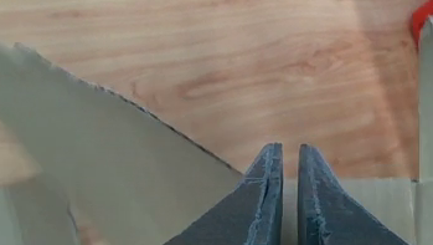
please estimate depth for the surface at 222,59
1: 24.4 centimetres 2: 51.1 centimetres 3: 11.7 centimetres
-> 2
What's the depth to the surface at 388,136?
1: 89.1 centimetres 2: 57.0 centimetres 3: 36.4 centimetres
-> 2
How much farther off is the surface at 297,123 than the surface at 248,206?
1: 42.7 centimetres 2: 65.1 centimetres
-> 1
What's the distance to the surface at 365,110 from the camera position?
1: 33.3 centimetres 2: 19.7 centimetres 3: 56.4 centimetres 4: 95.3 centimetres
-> 3
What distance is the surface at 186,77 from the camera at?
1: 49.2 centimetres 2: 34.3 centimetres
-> 1
